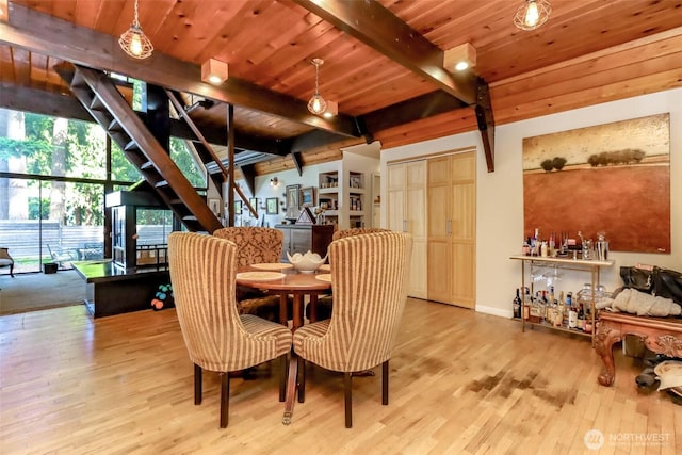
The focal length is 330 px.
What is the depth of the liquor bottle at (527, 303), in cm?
352.7
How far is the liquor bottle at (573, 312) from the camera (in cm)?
314.6
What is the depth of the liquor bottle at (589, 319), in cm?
308.6
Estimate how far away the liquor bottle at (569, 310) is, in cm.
327.9
